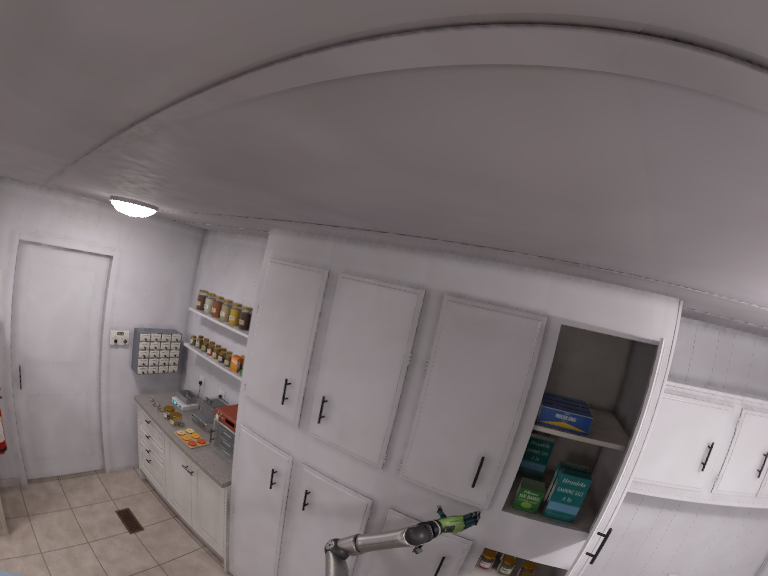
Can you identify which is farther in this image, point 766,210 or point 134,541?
point 134,541

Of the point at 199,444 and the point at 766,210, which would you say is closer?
the point at 766,210

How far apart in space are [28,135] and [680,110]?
3.926 feet

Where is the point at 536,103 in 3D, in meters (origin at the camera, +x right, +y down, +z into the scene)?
(0.130, -0.158, 0.246)

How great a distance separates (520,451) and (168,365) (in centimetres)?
289.8

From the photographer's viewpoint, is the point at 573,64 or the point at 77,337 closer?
the point at 573,64

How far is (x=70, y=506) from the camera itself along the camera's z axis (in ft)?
5.02

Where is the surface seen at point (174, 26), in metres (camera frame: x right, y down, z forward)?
(-0.182, -0.227, 0.199)

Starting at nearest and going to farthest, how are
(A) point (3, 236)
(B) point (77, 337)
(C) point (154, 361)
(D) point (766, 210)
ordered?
(D) point (766, 210), (A) point (3, 236), (B) point (77, 337), (C) point (154, 361)

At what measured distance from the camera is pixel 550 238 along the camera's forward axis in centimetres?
67.8

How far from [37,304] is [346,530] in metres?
2.63

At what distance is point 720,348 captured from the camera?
3.678 ft

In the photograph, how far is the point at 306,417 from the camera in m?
1.50

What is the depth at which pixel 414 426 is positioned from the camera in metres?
1.25

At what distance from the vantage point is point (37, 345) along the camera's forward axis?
5.426 ft

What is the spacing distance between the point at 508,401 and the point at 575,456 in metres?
0.77

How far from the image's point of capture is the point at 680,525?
3.432ft

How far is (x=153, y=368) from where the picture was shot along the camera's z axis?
2.50 metres

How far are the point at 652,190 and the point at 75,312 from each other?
3221 mm

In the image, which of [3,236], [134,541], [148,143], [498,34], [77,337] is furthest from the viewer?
[77,337]

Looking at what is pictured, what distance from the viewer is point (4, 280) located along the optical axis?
4.411 feet

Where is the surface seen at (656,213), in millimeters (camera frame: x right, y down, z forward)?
(377, -103, 365)

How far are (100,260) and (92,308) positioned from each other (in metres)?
0.40
